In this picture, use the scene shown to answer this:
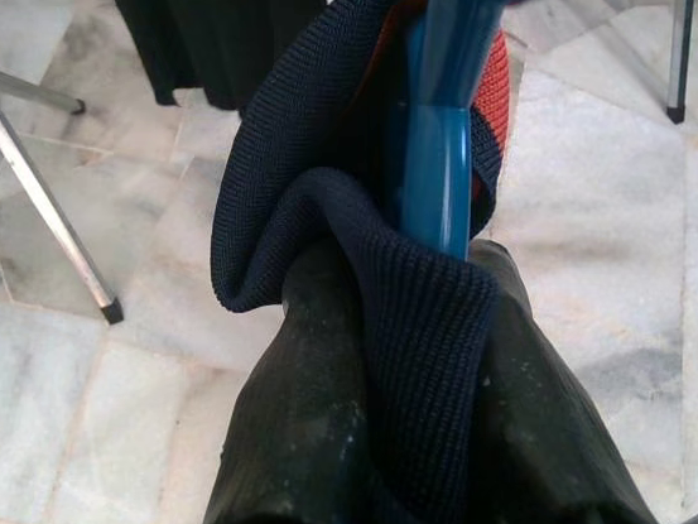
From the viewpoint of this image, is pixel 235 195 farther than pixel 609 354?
No

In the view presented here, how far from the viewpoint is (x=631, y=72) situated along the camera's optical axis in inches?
38.55

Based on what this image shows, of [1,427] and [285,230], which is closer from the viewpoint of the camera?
[285,230]

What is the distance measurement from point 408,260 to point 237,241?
5.2 cm

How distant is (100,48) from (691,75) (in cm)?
119.0

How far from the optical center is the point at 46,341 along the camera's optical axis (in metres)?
0.76

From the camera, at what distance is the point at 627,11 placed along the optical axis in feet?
3.45

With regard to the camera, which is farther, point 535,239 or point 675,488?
point 535,239

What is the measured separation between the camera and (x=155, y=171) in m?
0.88

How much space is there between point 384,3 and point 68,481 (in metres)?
0.80

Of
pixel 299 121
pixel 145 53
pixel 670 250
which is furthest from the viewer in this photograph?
pixel 670 250

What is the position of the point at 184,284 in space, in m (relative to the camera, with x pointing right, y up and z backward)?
(-0.258, -0.036, -0.797)

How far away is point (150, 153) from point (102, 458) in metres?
0.50

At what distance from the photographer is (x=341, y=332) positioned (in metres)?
0.06

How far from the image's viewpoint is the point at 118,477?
2.272ft

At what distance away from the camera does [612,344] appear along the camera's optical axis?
75.6 cm

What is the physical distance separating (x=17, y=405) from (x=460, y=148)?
85.1 cm

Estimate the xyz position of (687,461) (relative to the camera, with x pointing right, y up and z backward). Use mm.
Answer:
(467, -275, -688)

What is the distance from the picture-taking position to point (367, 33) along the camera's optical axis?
0.228 feet

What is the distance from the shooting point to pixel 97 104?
94.6cm

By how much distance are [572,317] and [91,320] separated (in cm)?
73.7

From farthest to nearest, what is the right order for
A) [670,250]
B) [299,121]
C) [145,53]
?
1. [670,250]
2. [145,53]
3. [299,121]

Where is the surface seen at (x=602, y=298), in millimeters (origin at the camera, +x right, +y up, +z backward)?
(401, -58, -786)
